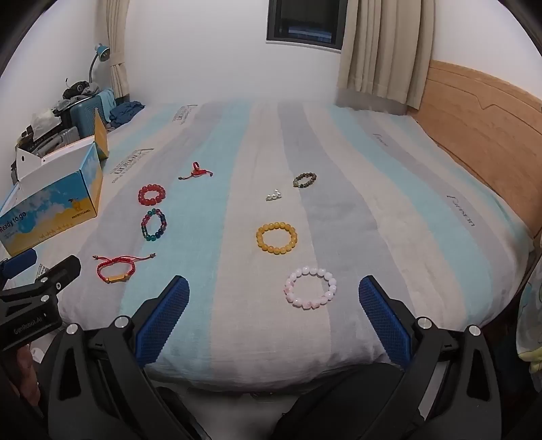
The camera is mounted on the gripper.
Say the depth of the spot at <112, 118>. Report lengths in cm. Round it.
about 89cm
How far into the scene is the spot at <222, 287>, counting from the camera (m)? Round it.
about 0.27m
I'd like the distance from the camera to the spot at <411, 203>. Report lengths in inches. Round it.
about 18in
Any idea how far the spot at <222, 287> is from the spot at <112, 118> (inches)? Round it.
about 54in
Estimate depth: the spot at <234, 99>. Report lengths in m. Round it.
about 1.15m
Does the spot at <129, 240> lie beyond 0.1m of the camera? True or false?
true
